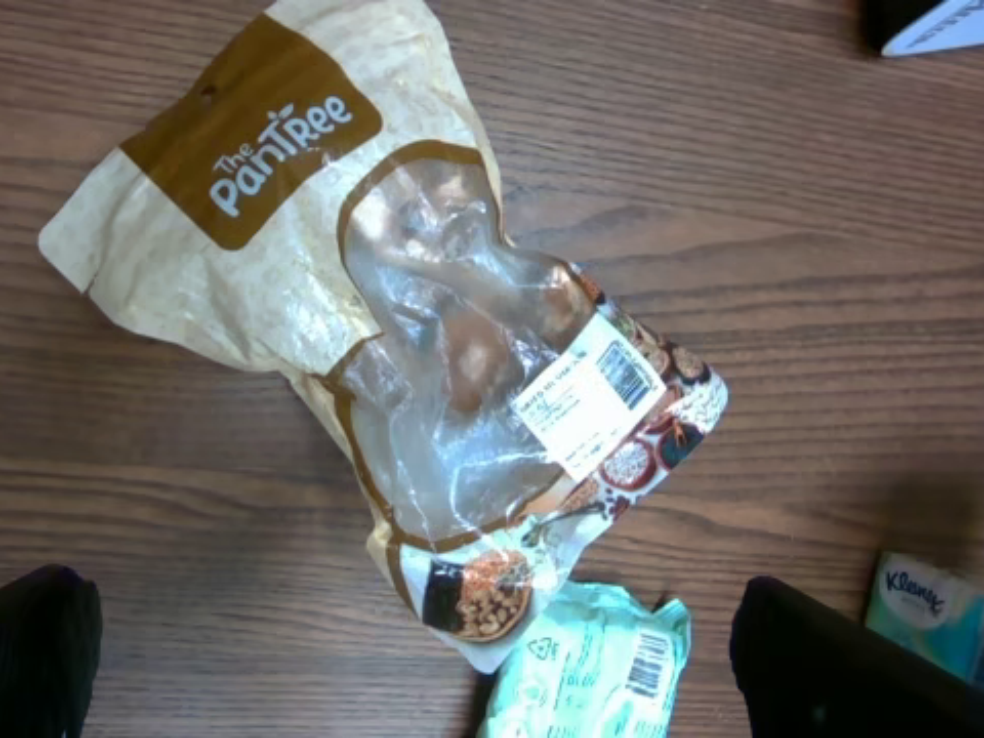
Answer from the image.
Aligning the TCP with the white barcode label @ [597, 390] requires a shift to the right.
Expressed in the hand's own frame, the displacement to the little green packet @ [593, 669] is 7.2 cm right, 14.6 cm down and 11.0 cm forward.
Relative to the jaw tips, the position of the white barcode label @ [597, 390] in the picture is higher.
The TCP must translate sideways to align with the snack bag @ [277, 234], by 3.9 cm left.
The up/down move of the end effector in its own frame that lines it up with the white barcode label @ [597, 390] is 3.6 cm down.
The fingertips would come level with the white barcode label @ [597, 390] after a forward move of 13.5 cm.
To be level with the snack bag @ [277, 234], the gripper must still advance 12.6 cm.
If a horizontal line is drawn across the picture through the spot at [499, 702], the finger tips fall above it.
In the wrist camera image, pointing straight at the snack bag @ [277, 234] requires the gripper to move up.
